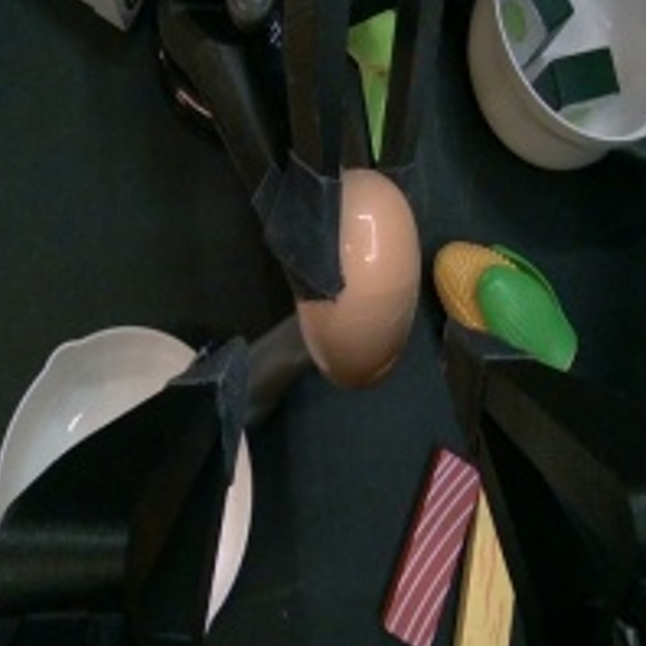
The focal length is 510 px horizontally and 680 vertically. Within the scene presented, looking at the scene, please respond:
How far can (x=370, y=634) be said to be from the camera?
11.01 inches

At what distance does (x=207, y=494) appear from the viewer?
0.118 metres

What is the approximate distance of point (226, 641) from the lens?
270 millimetres

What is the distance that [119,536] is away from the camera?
0.072 metres

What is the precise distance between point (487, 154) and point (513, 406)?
246mm

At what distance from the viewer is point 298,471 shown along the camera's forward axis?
285 mm

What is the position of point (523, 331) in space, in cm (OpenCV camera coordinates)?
(10.5, 0.3, 26.8)

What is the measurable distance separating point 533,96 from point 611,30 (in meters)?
0.111

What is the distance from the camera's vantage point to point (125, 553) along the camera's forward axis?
7.1 centimetres

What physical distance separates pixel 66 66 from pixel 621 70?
13.46 inches

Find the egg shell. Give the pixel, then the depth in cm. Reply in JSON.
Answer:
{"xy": [367, 275], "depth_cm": 15.0}

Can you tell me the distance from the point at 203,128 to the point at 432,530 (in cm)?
21.6

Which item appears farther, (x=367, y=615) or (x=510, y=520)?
(x=367, y=615)

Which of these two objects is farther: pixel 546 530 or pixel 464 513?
pixel 464 513

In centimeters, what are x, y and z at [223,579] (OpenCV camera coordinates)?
(-4.9, 9.5, 25.8)

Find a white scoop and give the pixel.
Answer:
(96, 425)

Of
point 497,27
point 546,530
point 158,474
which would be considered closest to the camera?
point 158,474

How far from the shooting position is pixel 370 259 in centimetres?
14.9

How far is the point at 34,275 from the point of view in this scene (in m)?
0.278
